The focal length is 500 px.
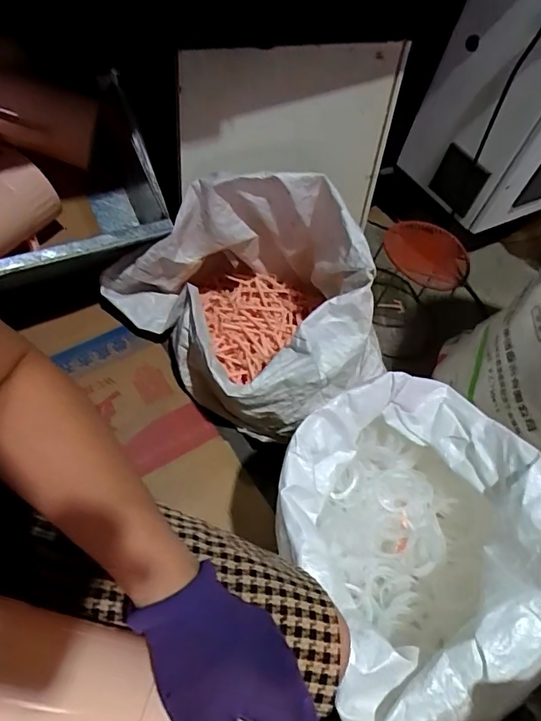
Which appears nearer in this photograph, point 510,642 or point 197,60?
point 510,642

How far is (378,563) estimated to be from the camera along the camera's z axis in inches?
28.20

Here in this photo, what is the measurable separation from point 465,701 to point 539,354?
517mm

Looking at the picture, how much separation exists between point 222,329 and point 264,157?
0.388 m

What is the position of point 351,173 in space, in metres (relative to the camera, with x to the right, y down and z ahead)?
(0.210, -0.485, 1.307)

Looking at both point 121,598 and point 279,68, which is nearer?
point 121,598

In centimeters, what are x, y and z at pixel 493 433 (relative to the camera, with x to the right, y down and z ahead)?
(29.3, 9.6, 66.2)

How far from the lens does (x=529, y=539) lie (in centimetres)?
57.7

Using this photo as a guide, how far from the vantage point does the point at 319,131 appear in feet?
3.819

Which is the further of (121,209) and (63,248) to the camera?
(121,209)

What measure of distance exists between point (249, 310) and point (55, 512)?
75.8 cm

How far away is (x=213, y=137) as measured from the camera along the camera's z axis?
1.053 metres

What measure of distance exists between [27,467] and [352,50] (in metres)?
1.047

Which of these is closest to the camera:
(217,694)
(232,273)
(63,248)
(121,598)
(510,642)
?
(217,694)

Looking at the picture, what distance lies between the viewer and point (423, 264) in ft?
5.343

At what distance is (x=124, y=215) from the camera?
1.052 m

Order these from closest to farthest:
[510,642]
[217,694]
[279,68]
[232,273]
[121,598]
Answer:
1. [217,694]
2. [121,598]
3. [510,642]
4. [279,68]
5. [232,273]

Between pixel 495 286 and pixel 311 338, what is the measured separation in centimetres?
115.0

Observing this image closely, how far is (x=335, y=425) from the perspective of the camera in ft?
2.231

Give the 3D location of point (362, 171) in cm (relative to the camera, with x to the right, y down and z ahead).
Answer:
(23.4, -48.5, 129.1)

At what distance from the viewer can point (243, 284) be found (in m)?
1.135

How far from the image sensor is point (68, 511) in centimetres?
35.8

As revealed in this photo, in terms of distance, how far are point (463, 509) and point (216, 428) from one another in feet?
1.524
